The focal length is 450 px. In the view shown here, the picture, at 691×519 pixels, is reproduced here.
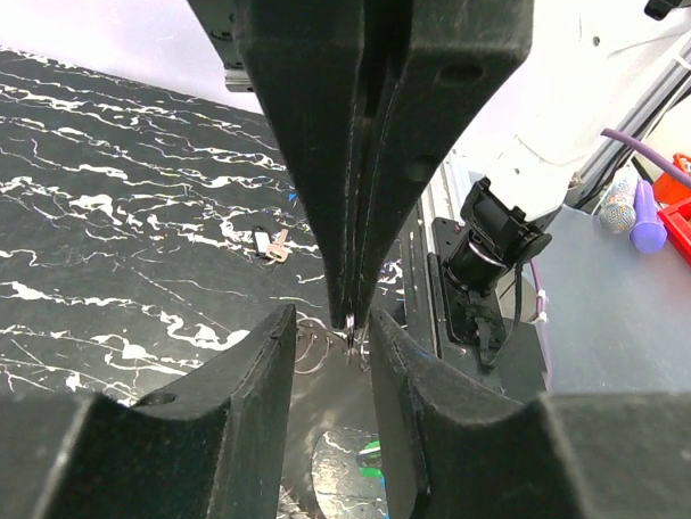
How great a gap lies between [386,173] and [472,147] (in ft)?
2.290

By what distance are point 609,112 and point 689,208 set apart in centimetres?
56.1

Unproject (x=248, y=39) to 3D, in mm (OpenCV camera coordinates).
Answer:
(-16, -36, 72)

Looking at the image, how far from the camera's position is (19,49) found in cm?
60.7

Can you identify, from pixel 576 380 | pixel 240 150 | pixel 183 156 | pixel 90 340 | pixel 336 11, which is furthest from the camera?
pixel 240 150

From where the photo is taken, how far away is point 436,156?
10.8 cm

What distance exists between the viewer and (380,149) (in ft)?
0.343

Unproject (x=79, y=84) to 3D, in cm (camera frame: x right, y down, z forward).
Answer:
(-36.2, -23.8, 59.3)

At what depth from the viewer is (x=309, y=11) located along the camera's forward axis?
72mm

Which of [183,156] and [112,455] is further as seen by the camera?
[183,156]

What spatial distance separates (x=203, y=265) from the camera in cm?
45.3

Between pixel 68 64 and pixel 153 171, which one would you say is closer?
pixel 153 171

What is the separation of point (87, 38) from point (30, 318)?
46.2cm

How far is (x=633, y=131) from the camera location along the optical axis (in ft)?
2.254

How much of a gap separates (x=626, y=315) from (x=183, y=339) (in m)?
0.566

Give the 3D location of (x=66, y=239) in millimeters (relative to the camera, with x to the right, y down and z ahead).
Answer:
(-272, -19, 425)

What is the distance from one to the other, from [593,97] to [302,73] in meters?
0.339

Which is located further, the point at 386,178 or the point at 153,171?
the point at 153,171

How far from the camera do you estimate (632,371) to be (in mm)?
536

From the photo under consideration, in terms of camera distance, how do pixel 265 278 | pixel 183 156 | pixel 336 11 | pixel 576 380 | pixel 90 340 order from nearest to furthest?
1. pixel 336 11
2. pixel 90 340
3. pixel 265 278
4. pixel 576 380
5. pixel 183 156

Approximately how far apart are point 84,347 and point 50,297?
6.2 cm

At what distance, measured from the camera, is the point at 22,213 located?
1.411 ft

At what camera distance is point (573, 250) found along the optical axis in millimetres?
672
